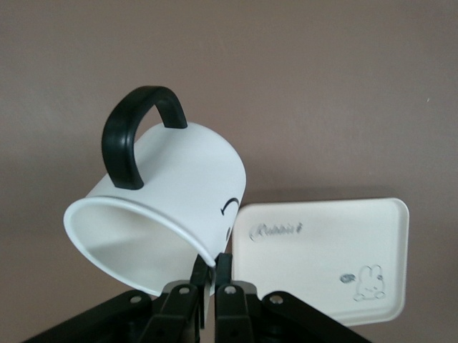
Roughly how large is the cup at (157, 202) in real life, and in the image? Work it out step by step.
Actual span ≈ 11.4 cm
Edge pixels: (122, 281), (193, 123)
Apparent span = √((193 − 122)² + (281 − 123)²) = 173 px
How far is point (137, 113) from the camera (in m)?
0.133
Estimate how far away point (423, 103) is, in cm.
46.8
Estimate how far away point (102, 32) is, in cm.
37.9
